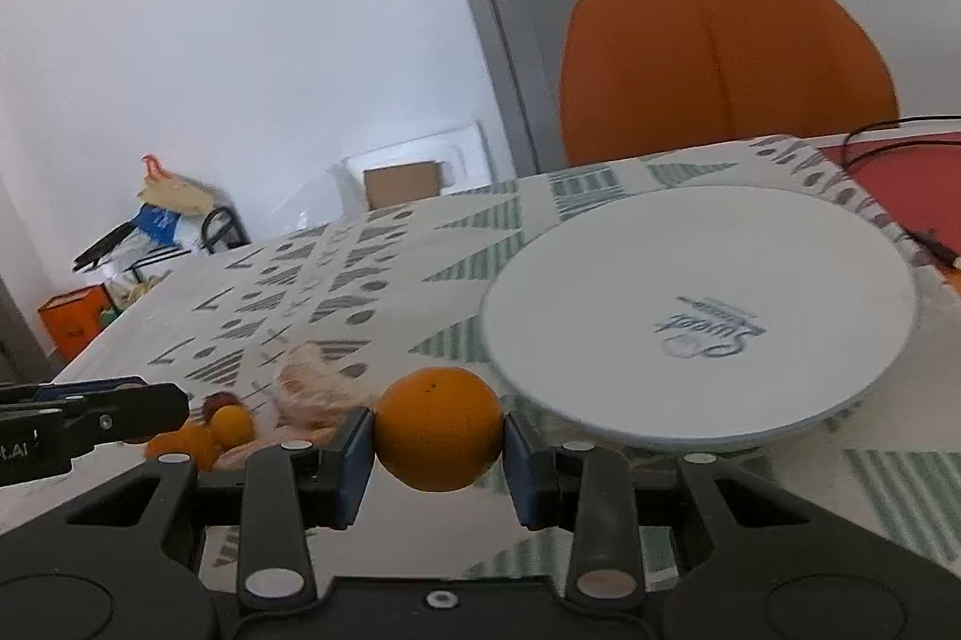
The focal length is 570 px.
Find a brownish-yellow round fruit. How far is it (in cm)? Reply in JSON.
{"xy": [440, 415], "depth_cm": 12.7}
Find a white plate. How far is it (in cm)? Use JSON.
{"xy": [705, 316], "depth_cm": 26.3}
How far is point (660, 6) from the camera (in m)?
0.658
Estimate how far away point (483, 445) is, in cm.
12.7
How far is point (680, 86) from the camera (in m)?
0.664
